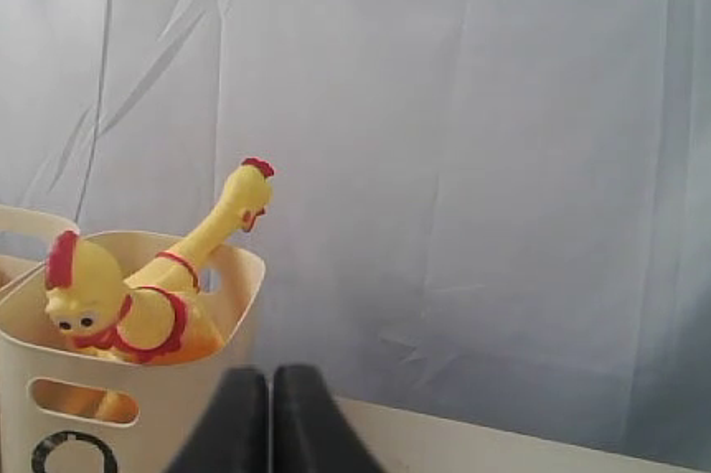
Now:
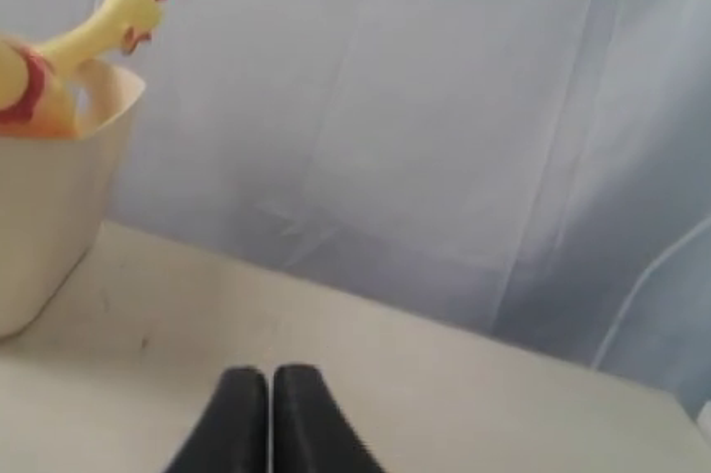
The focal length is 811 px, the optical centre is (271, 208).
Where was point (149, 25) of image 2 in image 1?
[262, 203]
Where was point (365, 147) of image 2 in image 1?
[471, 275]
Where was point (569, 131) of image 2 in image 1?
[666, 239]
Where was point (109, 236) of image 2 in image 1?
hidden
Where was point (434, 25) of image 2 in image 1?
[517, 162]
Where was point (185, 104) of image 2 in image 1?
[303, 256]
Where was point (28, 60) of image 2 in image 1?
[173, 301]
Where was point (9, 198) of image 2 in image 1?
[171, 411]
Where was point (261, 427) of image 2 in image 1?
on the gripper
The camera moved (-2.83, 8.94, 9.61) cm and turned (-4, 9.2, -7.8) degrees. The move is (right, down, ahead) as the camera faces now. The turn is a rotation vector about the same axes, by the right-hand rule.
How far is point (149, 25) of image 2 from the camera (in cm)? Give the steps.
Same point in image 1: (262, 203)
Lens distortion: small
Without the rotation = (262, 203) rotated by (4, -9.2, 7.8) degrees = (135, 136)
Disparity in y = 136 - 25 = 111 px
Pixels from centre = 136 - 208 = -72 px
Depth = (focal length * move down - pixels from centre * move ahead) / disparity = (811 * 8.94 - (-72) * 9.61) / 111 = (7250.34 - (-691.92)) / 111 = 7942.26 / 111 = 71.6 cm
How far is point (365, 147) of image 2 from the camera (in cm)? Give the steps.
Same point in image 1: (471, 275)
Lens distortion: small
Without the rotation = (471, 275) rotated by (4, -9.2, 7.8) degrees = (330, 234)
Disparity in y = 234 - 147 = 87 px
Pixels from centre = 234 - 208 = 26 px
Depth = (focal length * move down - pixels from centre * move ahead) / disparity = (811 * 8.94 - 26 * 9.61) / 87 = (7250.34 - 249.86) / 87 = 7000.48 / 87 = 80.5 cm
